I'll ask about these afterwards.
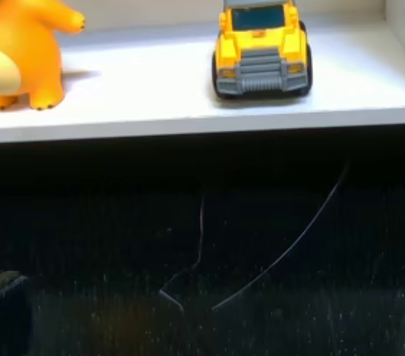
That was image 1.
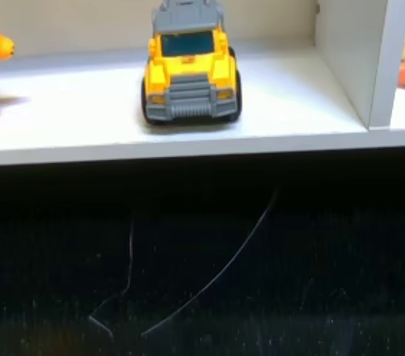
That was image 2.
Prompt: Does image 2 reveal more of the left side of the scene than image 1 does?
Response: no

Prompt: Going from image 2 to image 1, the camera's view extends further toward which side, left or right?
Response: left

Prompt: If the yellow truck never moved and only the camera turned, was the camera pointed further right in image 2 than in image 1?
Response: yes

